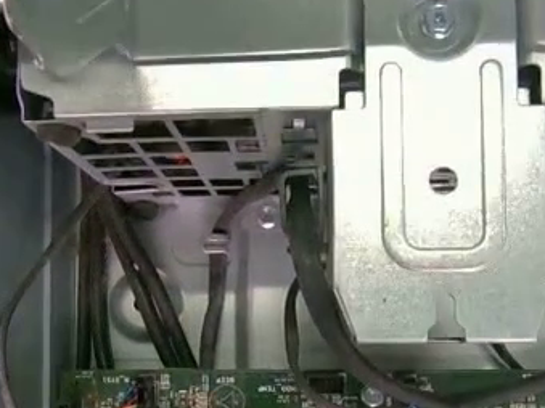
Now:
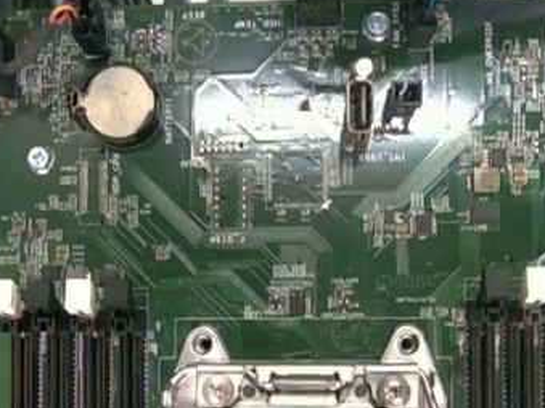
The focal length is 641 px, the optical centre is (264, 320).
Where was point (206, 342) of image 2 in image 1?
out of view
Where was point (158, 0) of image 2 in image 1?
[195, 344]
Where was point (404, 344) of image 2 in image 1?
out of view
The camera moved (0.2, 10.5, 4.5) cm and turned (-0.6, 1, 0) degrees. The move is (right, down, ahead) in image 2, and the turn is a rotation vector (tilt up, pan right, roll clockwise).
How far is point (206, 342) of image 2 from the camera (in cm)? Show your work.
Same point in image 1: out of view, so can't triangulate
Depth ≈ 17.8 cm
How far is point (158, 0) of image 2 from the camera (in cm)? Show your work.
Same point in image 1: (195, 344)
Lens distortion: small
Corrected for the turn = (195, 344) rotated by (0.6, -1, 0) degrees = (184, 337)
Disparity in y = 337 − 0 = 337 px
Pixels from centre = 337 − 320 = 17 px
Depth = (focal length × move down − pixels from centre × move ahead) / disparity = (641 × 10.5 − 17 × 4.5) / 337 = (6730.5 − 76.5) / 337 = 6654 / 337 = 19.7 cm
